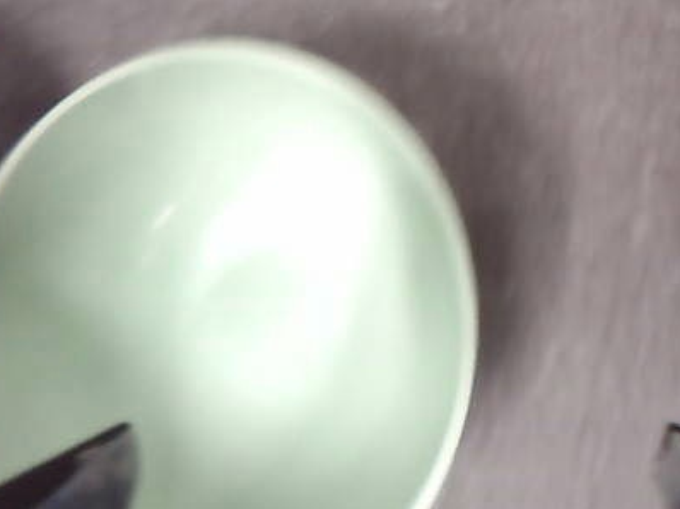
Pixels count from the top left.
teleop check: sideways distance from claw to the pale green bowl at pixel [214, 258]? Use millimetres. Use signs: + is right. -55
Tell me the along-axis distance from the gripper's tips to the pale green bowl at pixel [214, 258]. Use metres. 0.107
